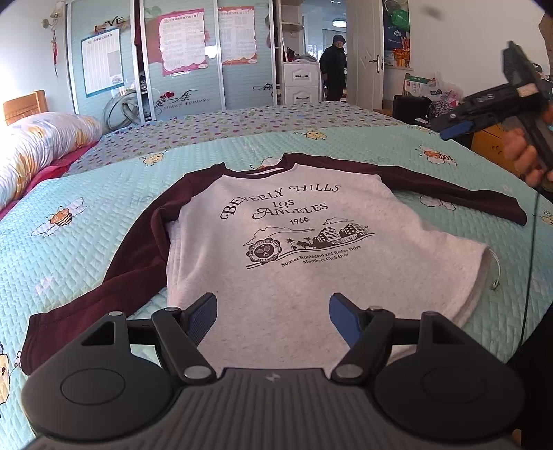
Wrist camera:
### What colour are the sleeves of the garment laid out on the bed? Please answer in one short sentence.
The sleeves are dark maroon.

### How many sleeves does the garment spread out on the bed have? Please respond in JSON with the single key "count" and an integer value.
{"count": 2}

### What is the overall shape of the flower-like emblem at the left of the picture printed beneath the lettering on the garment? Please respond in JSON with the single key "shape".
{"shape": "round"}

### Distance of the grey raglan sweatshirt at (300, 242) from the lens?
approx. 35.7 cm

